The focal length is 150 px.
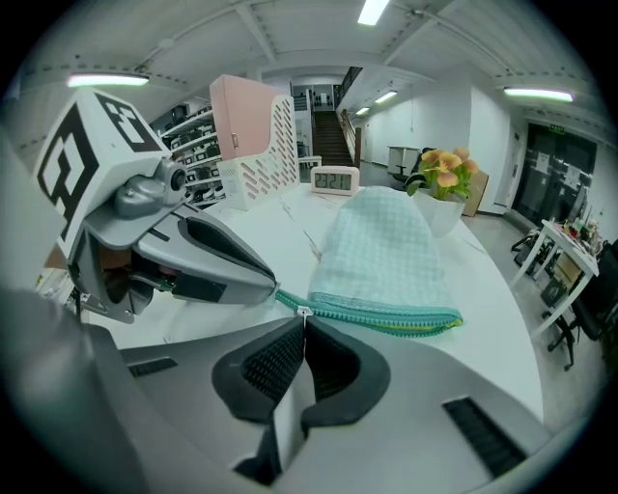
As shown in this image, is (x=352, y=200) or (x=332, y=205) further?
(x=332, y=205)

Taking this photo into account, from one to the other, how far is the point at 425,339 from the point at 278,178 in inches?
18.26

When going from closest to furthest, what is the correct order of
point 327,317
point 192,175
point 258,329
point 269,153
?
point 258,329 < point 327,317 < point 269,153 < point 192,175

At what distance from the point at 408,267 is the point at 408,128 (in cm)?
455.6

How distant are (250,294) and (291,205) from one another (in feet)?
0.912

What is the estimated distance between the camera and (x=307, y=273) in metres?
0.164

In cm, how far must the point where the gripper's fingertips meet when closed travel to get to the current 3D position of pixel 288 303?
2.4

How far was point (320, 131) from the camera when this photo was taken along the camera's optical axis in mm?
4098

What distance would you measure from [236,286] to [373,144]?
5804mm

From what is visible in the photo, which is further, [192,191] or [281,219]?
[192,191]

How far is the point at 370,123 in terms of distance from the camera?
392.8cm

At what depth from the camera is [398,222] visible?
159 mm

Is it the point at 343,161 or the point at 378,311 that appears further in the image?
the point at 343,161

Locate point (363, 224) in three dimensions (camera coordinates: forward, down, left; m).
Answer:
(0.176, -0.026, -0.072)

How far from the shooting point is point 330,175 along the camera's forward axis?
1.228ft

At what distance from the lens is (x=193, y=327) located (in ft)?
0.358

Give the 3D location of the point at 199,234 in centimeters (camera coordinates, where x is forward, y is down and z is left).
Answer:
(10.8, -0.9, 9.2)

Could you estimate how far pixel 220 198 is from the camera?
104.53 inches

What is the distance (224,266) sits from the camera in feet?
0.297

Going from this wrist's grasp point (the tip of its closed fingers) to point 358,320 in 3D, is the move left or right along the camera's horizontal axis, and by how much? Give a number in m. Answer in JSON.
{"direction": "right", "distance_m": 0.051}

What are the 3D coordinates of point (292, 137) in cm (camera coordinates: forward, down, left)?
(40.5, -34.5, 4.7)

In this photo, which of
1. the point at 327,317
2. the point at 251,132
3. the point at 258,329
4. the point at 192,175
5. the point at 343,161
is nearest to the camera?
the point at 258,329

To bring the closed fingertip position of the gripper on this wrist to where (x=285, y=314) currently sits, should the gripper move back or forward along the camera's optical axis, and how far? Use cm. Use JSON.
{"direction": "forward", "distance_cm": 2.0}

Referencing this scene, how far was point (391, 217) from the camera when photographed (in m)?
0.164

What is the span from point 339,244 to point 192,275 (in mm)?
138

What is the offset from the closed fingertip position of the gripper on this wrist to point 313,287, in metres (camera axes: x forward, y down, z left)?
(0.026, -0.014, -0.013)

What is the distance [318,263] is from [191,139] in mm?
3635
